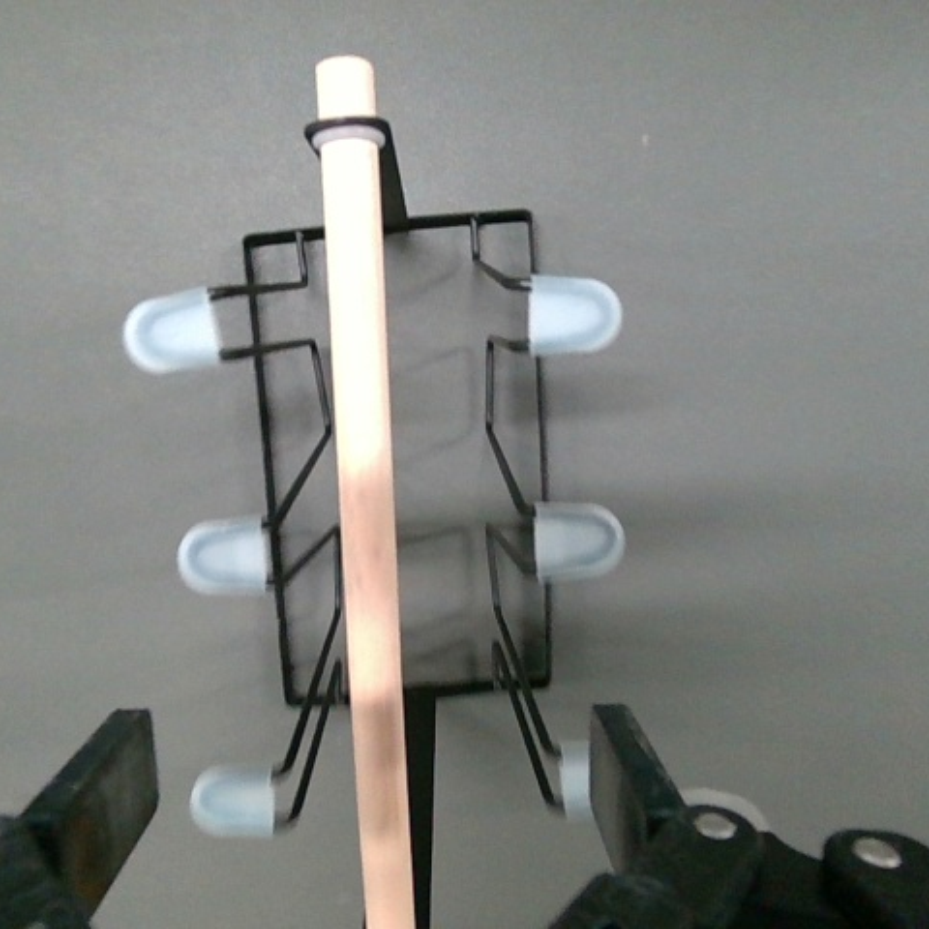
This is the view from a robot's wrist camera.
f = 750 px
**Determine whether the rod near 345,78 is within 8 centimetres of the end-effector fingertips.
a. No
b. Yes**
a

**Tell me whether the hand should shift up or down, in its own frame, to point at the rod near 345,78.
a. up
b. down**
a

